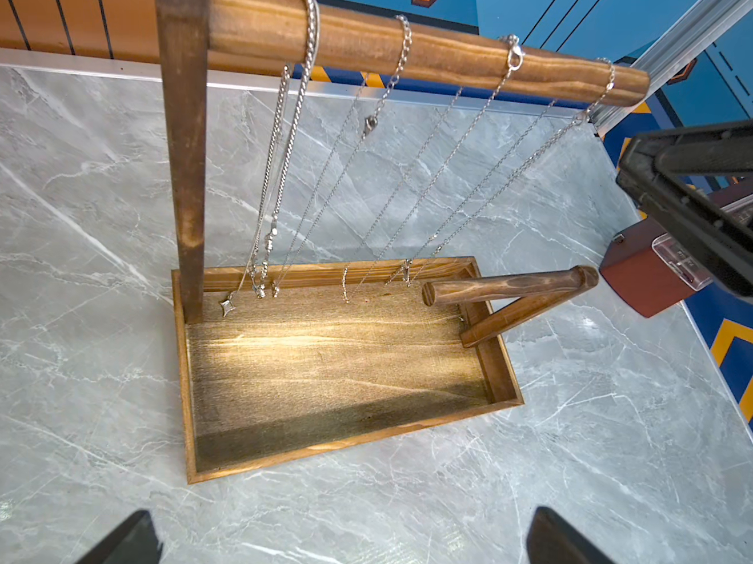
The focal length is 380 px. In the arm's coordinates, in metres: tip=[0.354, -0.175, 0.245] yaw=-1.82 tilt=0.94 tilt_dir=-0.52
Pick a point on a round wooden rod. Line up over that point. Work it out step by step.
Round wooden rod: at (256, 24)
Spot straight below the gripper: (241, 508)
Offset right in the picture ≈ -0.036 m (measured in the arm's xy plane; from this camera angle, the point appears right of the landing spot)
Offset up in the picture ≈ 0.135 m
Picture right, in the arm's axes = (cos(yaw), sin(yaw)) = (cos(-1.82), sin(-1.82)) = (-0.247, -0.969)
Picture up, in the arm's axes = (-sin(yaw), cos(yaw)) = (0.969, -0.247)
Move = offset right · picture right + offset up · picture up = -0.036 · (-0.247, -0.969) + 0.135 · (0.969, -0.247) = (0.140, 0.002) m
New position = tip + move = (0.354, -0.175) + (0.140, 0.002) = (0.494, -0.173) m
Distance to move = √(0.140² + 0.002²) = 0.140 m
Lined up to begin with (within 0.02 m)? 0.140 ≥ 0.02, so no
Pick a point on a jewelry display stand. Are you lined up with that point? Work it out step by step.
Jewelry display stand: at (309, 374)
Spot straight below the gripper: (241, 508)
Offset right in the picture ≈ 0.048 m
Offset up in the picture ≈ 0.101 m
Picture right, in the arm's axes = (cos(yaw), sin(yaw)) = (cos(-1.82), sin(-1.82)) = (-0.247, -0.969)
Picture up, in the arm's axes = (-sin(yaw), cos(yaw)) = (0.969, -0.247)
Move = offset right · picture right + offset up · picture up = 0.048 · (-0.247, -0.969) + 0.101 · (0.969, -0.247) = (0.086, -0.071) m
New position = tip + move = (0.354, -0.175) + (0.086, -0.071) = (0.440, -0.246) m
Distance to move = √(0.086² + (-0.071)²) = 0.112 m
Lined up (within 0.02 m)? 0.112 ≥ 0.02, so no
